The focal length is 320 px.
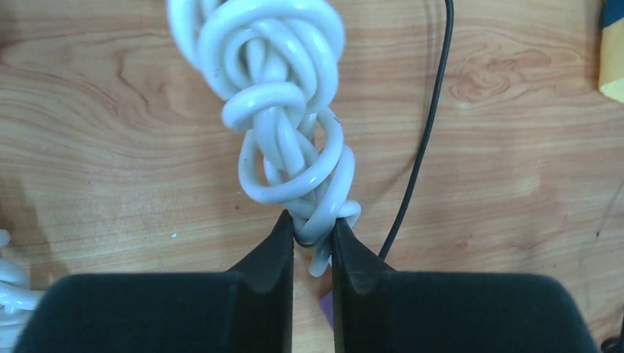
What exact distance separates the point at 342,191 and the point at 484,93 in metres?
0.129

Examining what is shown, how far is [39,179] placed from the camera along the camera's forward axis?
0.127m

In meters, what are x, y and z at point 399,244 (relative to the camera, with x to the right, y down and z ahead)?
(0.048, 0.039, 0.189)

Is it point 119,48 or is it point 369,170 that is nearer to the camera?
point 119,48

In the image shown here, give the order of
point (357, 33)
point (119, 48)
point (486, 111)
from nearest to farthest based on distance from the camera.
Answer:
point (119, 48) < point (357, 33) < point (486, 111)

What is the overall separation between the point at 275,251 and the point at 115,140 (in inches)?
3.54

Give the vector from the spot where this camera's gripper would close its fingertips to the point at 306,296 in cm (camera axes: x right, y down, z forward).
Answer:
(-0.5, 4.5, 2.5)

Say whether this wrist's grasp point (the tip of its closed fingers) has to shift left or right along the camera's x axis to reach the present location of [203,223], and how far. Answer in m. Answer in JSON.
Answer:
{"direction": "left", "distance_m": 0.053}

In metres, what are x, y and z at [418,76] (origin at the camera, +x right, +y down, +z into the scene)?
(0.056, -0.057, 0.176)

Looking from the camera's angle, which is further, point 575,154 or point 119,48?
point 575,154

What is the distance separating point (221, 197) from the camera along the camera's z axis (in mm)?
151

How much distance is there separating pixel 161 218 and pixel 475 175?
18.1 centimetres

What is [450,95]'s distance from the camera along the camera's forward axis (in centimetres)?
18.5

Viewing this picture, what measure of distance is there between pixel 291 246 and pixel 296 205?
0.071 ft

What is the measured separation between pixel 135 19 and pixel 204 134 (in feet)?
0.175

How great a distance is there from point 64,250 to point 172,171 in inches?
2.16

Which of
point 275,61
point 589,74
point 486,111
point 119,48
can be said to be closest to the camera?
point 275,61

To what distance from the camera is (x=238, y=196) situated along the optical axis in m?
0.154

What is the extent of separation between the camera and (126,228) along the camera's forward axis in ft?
0.458

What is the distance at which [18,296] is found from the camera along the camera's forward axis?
11.4 cm

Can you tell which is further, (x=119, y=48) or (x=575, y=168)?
(x=575, y=168)

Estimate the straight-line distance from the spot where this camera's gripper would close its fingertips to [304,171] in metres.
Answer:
0.038

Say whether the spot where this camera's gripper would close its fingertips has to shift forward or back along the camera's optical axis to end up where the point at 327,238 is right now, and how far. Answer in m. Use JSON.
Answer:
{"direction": "back", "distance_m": 0.020}

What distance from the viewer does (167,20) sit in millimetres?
133

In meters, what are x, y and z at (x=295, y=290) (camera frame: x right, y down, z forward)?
(-0.006, 0.032, 0.093)

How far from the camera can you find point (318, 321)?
0.179 m

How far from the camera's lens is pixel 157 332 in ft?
0.102
